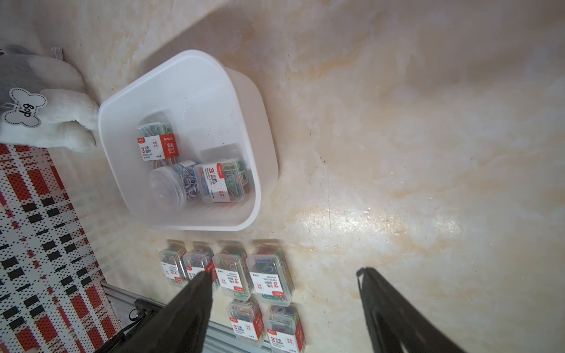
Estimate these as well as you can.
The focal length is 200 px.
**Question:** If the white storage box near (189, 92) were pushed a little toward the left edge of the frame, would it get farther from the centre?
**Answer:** yes

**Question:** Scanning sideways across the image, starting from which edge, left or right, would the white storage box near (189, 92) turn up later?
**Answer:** right

